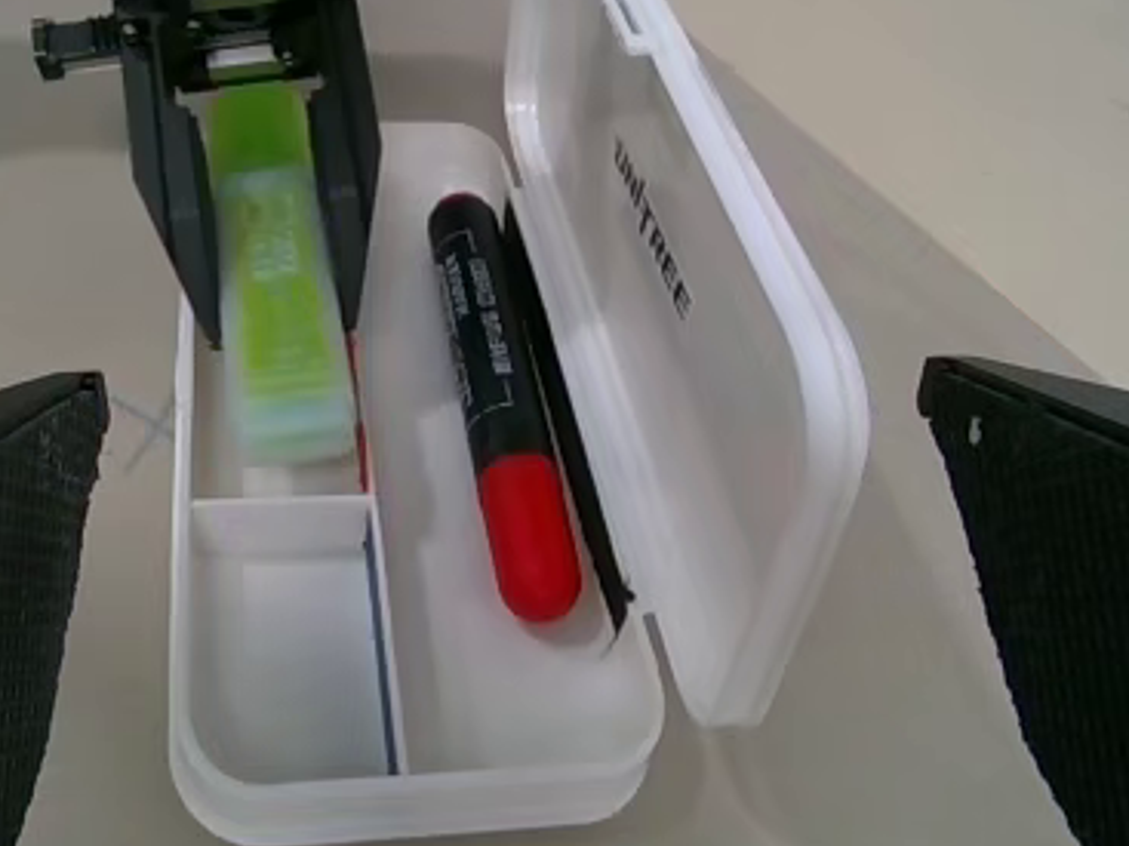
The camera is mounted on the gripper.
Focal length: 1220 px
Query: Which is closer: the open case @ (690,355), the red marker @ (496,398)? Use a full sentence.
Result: Between the red marker @ (496,398) and the open case @ (690,355), the nearer to the camera turns out to be the open case.
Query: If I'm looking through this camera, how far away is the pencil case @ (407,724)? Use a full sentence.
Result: Measured from the camera, the pencil case @ (407,724) is 21.7 cm away.
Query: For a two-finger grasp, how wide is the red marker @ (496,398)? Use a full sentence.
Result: The estimated width of the red marker @ (496,398) is 1.6 cm.
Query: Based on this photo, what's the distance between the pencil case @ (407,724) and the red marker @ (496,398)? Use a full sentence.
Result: The direct distance between the pencil case @ (407,724) and the red marker @ (496,398) works out to 7.1 cm.
